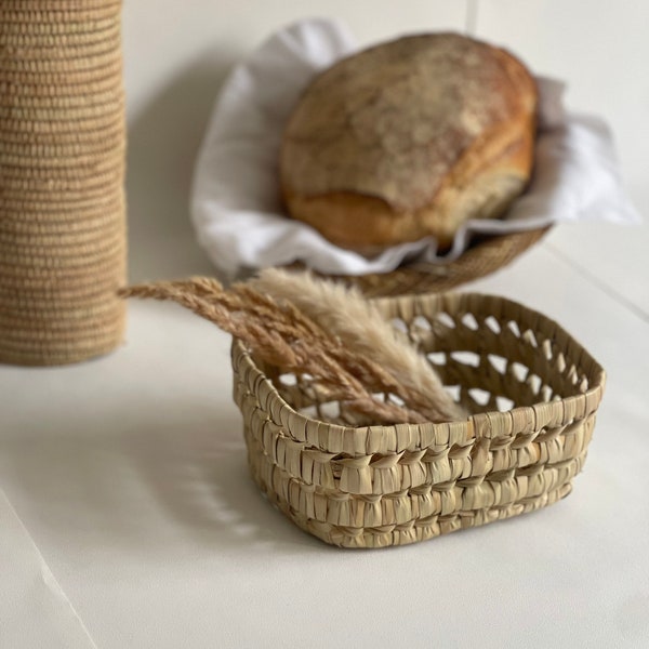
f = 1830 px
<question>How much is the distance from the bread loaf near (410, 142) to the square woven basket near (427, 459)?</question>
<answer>The straight-line distance between the bread loaf near (410, 142) and the square woven basket near (427, 459) is 1.2 feet.</answer>
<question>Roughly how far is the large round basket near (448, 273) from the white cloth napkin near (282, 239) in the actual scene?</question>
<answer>Measured point to point, the large round basket near (448, 273) and the white cloth napkin near (282, 239) are 0.4 feet apart.</answer>
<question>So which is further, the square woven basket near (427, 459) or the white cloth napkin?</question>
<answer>Between the square woven basket near (427, 459) and the white cloth napkin, the one lying at greater depth is the white cloth napkin.</answer>
